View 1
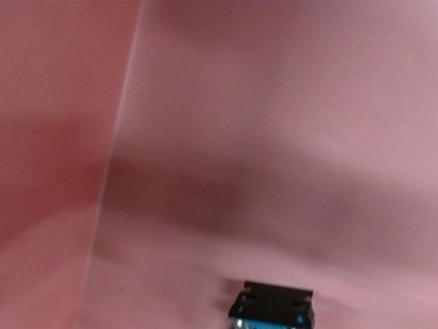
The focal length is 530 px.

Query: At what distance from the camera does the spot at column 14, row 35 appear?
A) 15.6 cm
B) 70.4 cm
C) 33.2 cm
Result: A
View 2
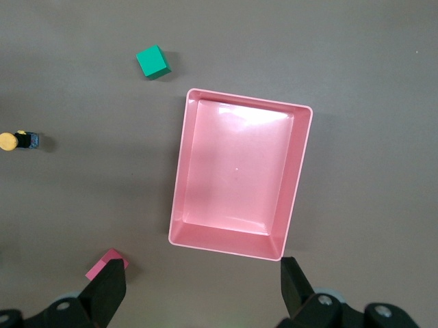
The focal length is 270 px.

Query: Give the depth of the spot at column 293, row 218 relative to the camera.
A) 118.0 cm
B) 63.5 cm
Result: B
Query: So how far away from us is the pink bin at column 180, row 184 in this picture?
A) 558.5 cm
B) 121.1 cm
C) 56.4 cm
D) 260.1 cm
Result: C
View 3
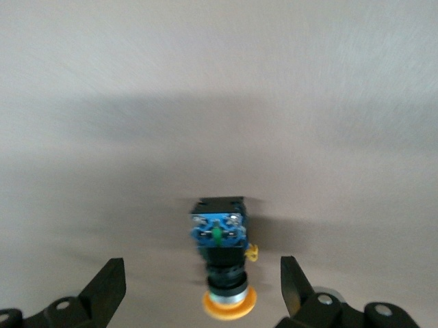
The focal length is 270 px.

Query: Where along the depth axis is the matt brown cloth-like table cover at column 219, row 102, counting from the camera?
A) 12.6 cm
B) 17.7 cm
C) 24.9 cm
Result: B
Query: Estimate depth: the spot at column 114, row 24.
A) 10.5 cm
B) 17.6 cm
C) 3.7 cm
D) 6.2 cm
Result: B
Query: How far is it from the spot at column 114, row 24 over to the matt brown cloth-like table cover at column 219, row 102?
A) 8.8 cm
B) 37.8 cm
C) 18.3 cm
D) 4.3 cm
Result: A
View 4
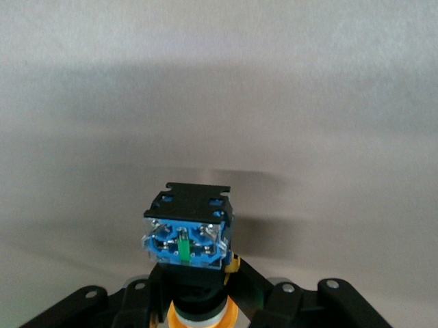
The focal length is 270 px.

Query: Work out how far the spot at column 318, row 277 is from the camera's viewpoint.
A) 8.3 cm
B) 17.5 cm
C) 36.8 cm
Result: B
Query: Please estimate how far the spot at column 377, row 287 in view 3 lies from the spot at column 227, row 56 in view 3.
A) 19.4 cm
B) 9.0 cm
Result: A
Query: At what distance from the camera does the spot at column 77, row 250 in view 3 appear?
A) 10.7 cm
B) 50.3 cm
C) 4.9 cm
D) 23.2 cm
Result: D
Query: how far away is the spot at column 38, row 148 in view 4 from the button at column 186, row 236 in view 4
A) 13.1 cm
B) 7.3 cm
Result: A
